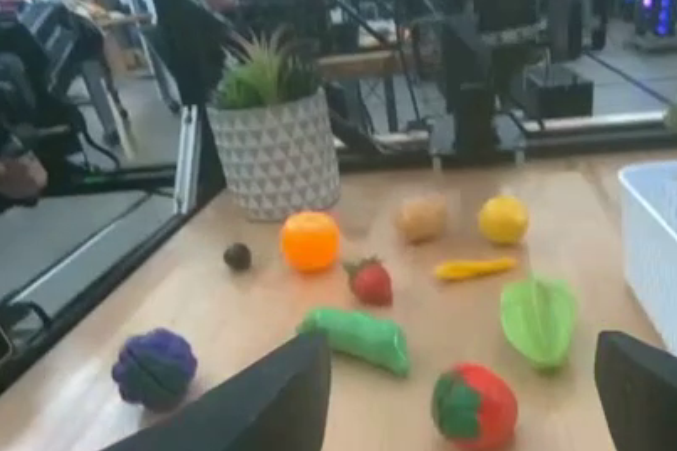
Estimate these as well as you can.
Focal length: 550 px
Input: With a horizontal ruler's zero at the left edge of the photo, which has the smaller reading, the orange ball or the round fruit seen at (504, 212)?
Output: the orange ball
Input: Is a rightward move in the image the correct choice for getting from the round fruit seen at (504, 212) to the orange ball?
Output: no
